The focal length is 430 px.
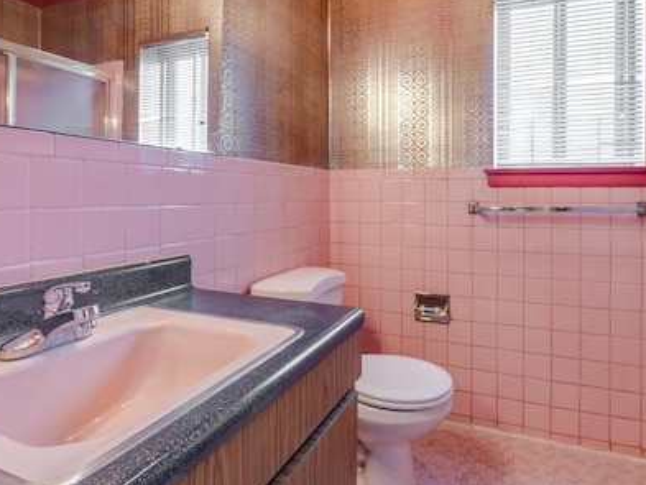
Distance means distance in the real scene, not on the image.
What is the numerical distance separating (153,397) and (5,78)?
694 mm

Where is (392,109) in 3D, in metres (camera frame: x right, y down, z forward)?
(0.33, -0.63, 1.99)

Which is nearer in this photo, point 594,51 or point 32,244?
point 32,244

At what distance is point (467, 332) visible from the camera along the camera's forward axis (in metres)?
1.93

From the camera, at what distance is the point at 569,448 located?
180 centimetres

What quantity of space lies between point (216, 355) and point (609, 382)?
162cm

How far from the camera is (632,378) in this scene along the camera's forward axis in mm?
1689

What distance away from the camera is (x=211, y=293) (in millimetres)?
1218

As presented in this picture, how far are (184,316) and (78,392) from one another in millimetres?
228

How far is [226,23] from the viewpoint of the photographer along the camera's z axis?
144 cm

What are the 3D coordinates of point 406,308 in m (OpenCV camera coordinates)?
(0.40, 0.30, 2.04)

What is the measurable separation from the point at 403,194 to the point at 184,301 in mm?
1191

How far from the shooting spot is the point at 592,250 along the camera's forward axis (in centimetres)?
169

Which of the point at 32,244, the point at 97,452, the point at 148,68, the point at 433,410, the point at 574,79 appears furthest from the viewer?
the point at 574,79

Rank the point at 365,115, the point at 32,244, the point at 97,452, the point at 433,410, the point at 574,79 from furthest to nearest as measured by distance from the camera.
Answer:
the point at 365,115 > the point at 574,79 > the point at 433,410 > the point at 32,244 > the point at 97,452

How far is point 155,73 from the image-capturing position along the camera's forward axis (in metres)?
1.19

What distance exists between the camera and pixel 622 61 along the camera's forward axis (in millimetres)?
1603

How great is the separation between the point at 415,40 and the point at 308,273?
3.82 ft

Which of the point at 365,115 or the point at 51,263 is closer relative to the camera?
the point at 51,263

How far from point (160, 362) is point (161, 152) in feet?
1.86

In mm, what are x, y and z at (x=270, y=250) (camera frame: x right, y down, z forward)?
(-198, 26, 1706)

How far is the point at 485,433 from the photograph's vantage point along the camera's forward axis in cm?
192
